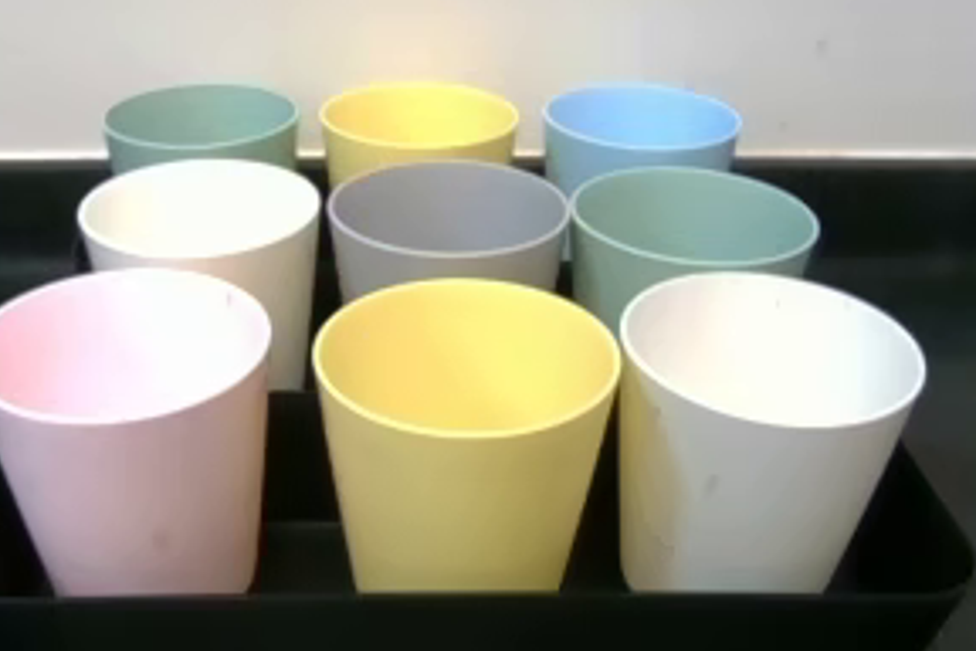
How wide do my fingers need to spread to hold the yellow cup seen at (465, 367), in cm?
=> 6.3 cm
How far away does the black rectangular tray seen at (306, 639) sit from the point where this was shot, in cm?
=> 27.1 cm
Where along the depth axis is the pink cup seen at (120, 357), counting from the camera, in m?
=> 0.306 m
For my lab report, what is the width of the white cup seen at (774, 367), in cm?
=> 6.3 cm
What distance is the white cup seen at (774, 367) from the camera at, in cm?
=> 30.0 cm
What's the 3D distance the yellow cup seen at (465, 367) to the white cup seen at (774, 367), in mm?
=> 84 mm
